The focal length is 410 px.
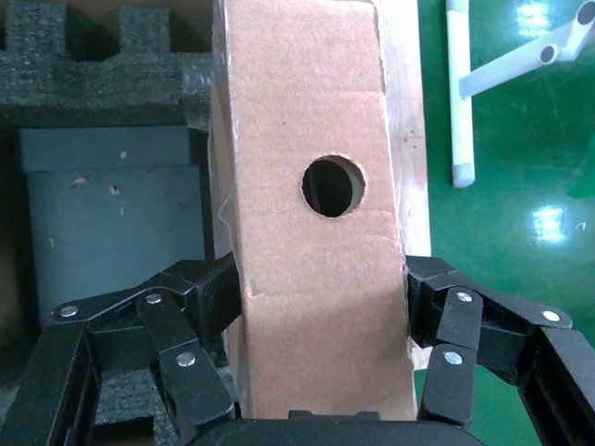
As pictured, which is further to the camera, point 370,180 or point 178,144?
point 178,144

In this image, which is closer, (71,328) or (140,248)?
(71,328)

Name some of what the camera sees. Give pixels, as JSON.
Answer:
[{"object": "cardboard box", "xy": [312, 187]}]

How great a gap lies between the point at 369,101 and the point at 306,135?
0.92 inches

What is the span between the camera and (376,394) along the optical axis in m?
0.122

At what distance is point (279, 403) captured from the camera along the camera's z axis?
0.385ft

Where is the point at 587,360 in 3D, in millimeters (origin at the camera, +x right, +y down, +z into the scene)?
(65, 31, 90)

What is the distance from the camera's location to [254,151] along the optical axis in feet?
0.396

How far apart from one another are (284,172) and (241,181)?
13 mm

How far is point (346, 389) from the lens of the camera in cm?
12.1

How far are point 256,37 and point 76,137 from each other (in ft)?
1.061

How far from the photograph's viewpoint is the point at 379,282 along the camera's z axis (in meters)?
0.125

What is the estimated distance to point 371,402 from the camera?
122 millimetres

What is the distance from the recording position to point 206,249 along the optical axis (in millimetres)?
432

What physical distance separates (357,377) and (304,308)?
0.027 meters

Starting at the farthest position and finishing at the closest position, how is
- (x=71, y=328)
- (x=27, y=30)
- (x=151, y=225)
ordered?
(x=151, y=225) > (x=27, y=30) > (x=71, y=328)

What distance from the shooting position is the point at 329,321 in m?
0.121

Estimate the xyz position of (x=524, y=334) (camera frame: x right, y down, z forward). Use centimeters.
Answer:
(5.8, 2.8, 10.3)
